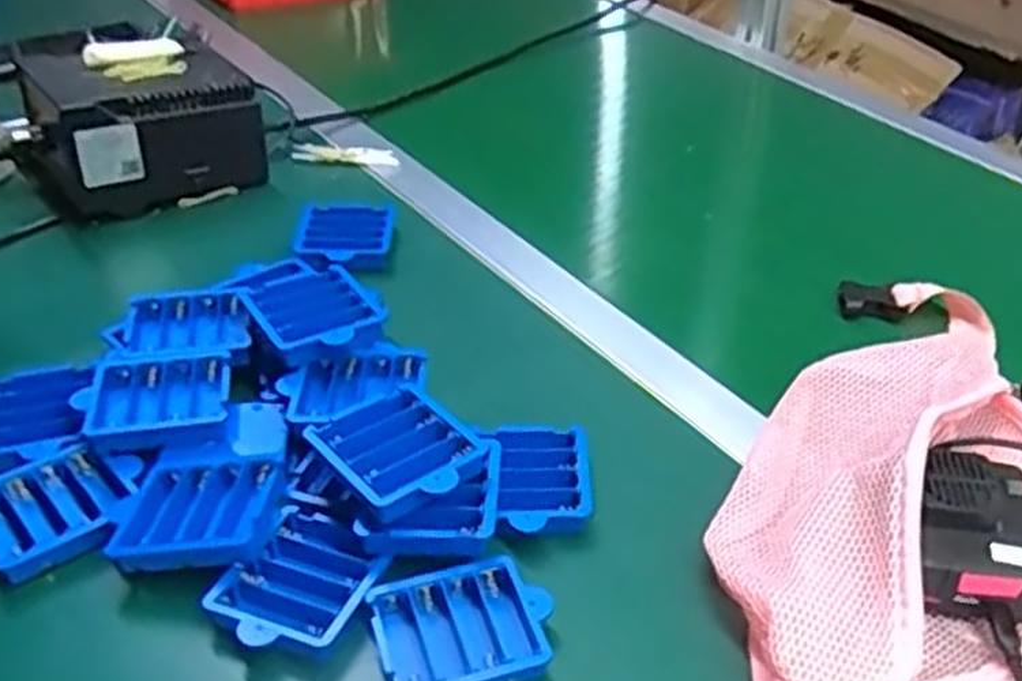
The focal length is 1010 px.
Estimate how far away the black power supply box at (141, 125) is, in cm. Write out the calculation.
Endpoints: (27, 125), (263, 125)
True span ≈ 17.7 cm
Apparent span = 263 - 27 = 236 px
Depth = focal length × true span / apparent span = 1010 × 17.7 / 236 = 75.8 cm
